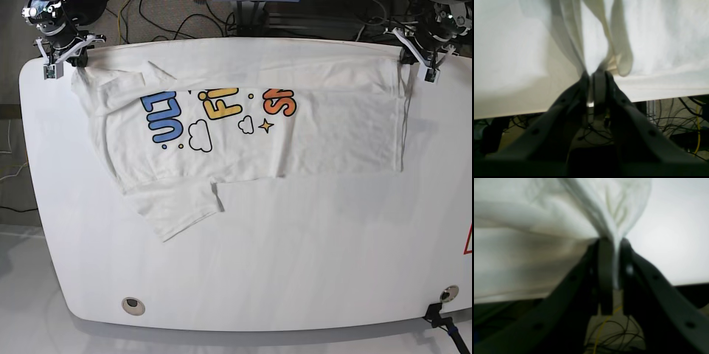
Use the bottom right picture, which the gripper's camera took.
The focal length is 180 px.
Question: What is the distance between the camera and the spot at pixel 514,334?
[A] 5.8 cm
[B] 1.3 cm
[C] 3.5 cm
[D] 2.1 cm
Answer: [A]

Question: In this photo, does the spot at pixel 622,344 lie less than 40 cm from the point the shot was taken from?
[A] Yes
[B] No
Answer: [B]

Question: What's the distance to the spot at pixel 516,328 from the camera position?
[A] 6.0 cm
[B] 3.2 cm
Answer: [A]

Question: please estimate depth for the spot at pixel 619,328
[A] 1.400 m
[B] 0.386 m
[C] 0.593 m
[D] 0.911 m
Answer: [D]

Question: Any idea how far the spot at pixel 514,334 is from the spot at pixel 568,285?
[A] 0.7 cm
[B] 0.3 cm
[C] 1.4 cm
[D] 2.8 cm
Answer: [D]

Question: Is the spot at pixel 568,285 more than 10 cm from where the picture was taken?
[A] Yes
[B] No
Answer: [B]

